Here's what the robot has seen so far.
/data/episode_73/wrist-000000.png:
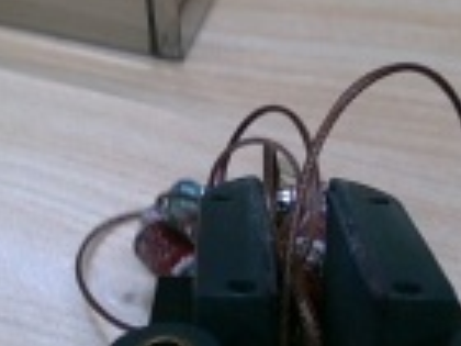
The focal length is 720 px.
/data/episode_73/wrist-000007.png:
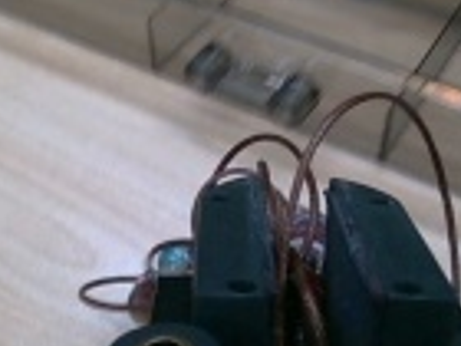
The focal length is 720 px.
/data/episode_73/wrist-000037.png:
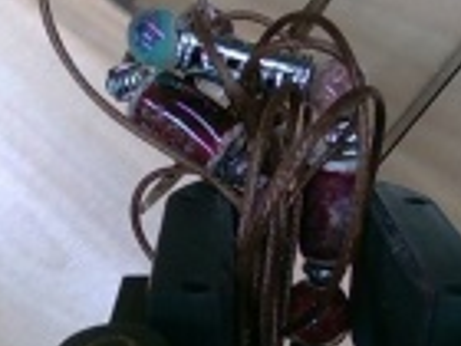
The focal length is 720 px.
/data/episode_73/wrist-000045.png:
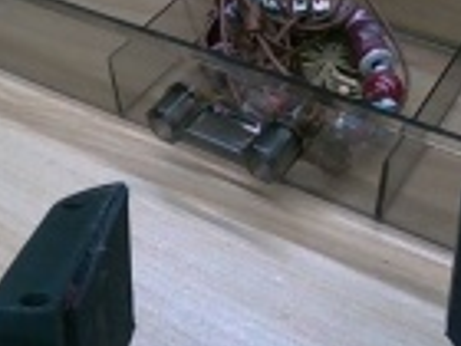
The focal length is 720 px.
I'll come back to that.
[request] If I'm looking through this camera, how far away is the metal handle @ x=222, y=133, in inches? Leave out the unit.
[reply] 6
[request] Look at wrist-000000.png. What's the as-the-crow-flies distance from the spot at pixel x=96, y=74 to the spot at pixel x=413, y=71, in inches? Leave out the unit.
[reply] 3
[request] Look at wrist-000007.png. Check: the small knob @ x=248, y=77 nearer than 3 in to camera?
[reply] No.
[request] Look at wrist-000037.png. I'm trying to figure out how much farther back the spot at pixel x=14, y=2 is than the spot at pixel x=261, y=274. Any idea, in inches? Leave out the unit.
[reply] 4
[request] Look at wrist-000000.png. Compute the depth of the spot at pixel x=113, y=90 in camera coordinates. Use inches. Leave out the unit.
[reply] 7
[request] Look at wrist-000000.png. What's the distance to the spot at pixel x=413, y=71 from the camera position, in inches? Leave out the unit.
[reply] 7
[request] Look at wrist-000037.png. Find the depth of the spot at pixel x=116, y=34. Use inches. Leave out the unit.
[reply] 7
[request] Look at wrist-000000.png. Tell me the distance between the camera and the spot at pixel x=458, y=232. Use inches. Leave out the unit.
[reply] 6
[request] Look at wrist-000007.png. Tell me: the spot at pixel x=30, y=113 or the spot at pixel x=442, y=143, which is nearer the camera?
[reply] spot at pixel x=442, y=143
